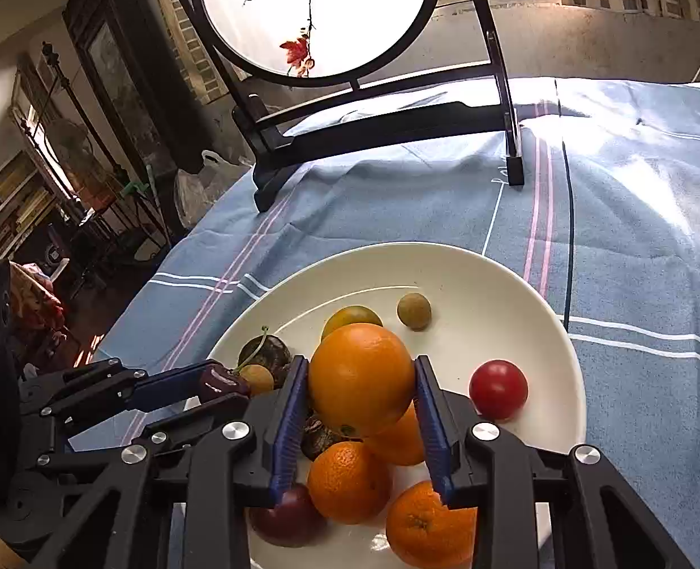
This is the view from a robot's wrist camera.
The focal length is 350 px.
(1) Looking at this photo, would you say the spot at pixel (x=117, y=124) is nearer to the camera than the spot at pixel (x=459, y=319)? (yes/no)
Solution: No.
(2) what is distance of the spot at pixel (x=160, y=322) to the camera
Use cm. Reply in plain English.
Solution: From the lens, the spot at pixel (x=160, y=322) is about 38.1cm away.
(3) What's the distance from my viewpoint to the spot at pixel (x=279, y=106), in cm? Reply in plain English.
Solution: The z-distance from the camera to the spot at pixel (x=279, y=106) is 122.2cm.
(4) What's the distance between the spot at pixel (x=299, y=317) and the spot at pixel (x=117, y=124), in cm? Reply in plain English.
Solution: The real-world distance between the spot at pixel (x=299, y=317) and the spot at pixel (x=117, y=124) is approximately 190.2cm.
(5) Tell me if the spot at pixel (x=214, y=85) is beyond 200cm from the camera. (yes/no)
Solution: No.
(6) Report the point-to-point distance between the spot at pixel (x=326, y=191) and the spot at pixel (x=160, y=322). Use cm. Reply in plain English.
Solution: The estimated distance from the spot at pixel (x=160, y=322) to the spot at pixel (x=326, y=191) is 26.5cm.
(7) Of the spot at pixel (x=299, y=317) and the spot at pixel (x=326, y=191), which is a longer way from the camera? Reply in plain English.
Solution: Depth comparison of the spot at pixel (x=299, y=317) and the spot at pixel (x=326, y=191): the farther is the spot at pixel (x=326, y=191).
